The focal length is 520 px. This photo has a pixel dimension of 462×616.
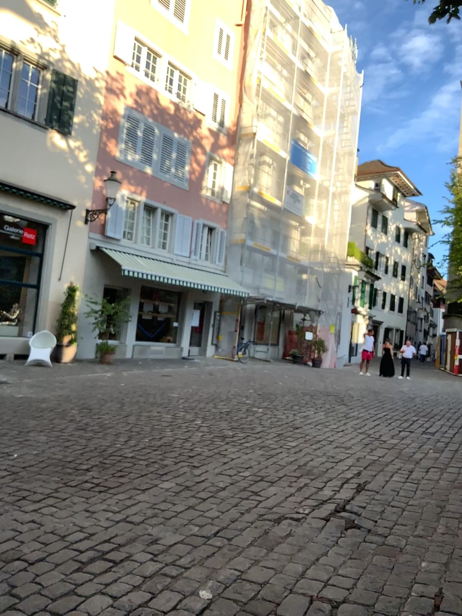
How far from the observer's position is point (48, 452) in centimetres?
481

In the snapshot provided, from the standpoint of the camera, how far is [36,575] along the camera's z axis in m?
2.54

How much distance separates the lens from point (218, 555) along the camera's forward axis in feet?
9.16

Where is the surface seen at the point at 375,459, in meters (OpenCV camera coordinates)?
(1.37, 1.49, 4.85)

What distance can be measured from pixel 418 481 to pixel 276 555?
1924mm

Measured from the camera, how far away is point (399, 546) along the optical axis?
9.77ft

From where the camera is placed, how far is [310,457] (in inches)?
193

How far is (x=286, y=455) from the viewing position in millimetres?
4965

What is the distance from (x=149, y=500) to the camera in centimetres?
363

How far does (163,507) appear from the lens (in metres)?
3.49

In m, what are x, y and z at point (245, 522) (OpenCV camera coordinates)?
(0.10, 1.40, 3.27)

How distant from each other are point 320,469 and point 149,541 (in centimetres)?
200

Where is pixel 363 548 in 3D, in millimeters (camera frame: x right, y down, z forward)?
(756, 1404, 2926)

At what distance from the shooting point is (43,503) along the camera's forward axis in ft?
11.5
